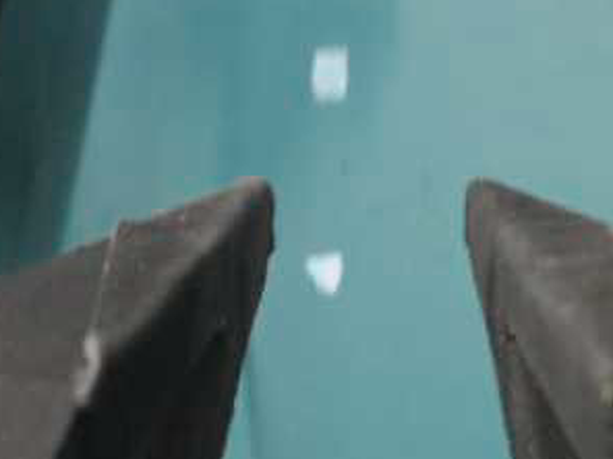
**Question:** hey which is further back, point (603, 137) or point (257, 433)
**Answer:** point (603, 137)

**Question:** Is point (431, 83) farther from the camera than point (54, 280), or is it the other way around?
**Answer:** point (431, 83)

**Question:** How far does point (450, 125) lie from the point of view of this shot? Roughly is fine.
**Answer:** roughly 401 mm

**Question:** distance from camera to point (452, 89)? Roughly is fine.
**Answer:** roughly 409 mm

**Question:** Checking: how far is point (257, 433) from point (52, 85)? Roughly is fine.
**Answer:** roughly 128 mm

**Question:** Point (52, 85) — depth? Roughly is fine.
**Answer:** roughly 403 mm

